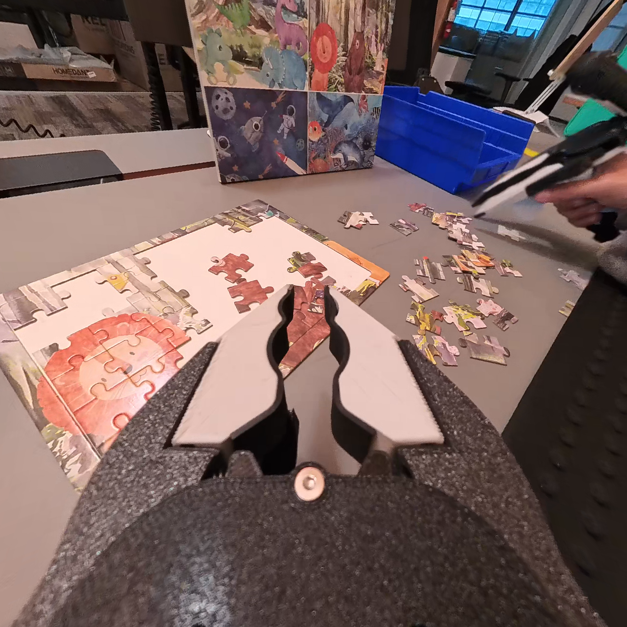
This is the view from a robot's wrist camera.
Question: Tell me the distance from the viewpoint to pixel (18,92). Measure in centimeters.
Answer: 235.4

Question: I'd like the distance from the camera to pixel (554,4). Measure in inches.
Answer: 170.7

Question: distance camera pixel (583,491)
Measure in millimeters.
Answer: 156

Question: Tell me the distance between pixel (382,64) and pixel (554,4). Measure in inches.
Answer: 284.7

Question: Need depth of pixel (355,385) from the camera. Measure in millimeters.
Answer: 77

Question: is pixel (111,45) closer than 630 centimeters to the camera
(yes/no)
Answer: yes

